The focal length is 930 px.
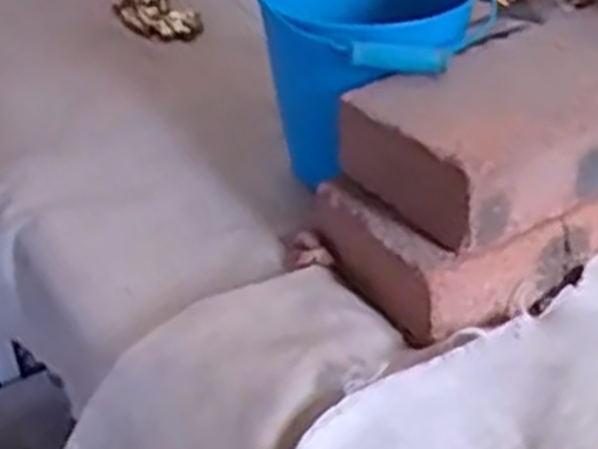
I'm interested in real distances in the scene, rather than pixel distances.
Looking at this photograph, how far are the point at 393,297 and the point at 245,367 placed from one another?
0.290 feet

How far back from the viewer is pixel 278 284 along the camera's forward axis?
506 mm

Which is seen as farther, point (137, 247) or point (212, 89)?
point (212, 89)

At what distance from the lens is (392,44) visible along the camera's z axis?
514mm

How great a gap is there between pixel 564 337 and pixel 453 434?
9.1 cm

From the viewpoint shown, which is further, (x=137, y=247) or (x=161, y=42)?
(x=161, y=42)

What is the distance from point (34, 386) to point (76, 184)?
1.600ft

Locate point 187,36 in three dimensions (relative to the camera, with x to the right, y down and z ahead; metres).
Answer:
(-0.093, -0.157, 0.789)

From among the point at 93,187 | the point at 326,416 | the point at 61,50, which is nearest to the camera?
the point at 326,416

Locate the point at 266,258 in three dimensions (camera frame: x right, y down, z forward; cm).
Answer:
(-1.9, 2.0, 55.4)

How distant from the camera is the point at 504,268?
478mm

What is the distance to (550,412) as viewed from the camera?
437mm

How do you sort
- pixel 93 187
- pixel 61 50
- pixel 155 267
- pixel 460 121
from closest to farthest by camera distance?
pixel 460 121
pixel 155 267
pixel 93 187
pixel 61 50

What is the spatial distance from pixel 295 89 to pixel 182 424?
0.740 feet

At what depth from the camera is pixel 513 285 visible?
1.595ft

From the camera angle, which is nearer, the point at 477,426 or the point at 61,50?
the point at 477,426

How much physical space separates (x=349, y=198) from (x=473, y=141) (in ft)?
0.29

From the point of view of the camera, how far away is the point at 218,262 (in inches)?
21.40

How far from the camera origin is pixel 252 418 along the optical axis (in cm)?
43.3

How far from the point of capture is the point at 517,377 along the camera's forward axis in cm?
45.1

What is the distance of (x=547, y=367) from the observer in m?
0.46

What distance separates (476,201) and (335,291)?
3.90 inches

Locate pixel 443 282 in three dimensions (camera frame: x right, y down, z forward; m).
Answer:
(0.072, 0.029, 0.460)
